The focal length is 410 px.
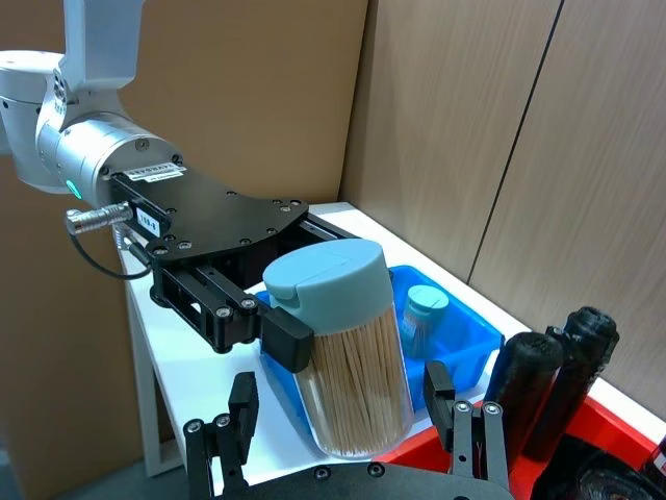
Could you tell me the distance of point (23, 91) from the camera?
261 millimetres

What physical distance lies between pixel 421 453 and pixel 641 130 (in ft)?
1.40

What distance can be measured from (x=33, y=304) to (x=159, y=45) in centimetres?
48.7

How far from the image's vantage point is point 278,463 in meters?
0.36

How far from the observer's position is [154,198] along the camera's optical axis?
20.3cm

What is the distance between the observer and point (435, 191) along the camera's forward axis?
72.9 centimetres

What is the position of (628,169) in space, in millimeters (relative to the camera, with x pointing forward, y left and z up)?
(473, -346, 95)

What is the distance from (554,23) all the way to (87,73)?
548 millimetres

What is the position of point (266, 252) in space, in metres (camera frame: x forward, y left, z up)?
(0.191, 0.030, -0.001)

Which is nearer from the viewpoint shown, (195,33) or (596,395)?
(596,395)

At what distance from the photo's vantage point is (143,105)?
26.19 inches

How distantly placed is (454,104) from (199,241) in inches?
23.64

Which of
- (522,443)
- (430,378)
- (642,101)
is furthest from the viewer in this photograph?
(642,101)

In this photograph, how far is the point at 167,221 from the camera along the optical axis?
7.52 inches

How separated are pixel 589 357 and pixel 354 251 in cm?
28.6

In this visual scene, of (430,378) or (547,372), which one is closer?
(430,378)

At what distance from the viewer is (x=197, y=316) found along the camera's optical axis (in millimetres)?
163

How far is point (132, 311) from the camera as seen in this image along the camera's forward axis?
0.79 m

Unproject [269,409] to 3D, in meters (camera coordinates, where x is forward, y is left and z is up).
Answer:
(0.411, 0.063, -0.160)

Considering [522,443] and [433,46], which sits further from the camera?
[433,46]

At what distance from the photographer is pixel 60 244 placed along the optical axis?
0.68 metres

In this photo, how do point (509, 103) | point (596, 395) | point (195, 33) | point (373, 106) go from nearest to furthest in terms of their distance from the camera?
1. point (596, 395)
2. point (509, 103)
3. point (195, 33)
4. point (373, 106)

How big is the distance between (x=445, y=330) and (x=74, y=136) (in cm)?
43.4
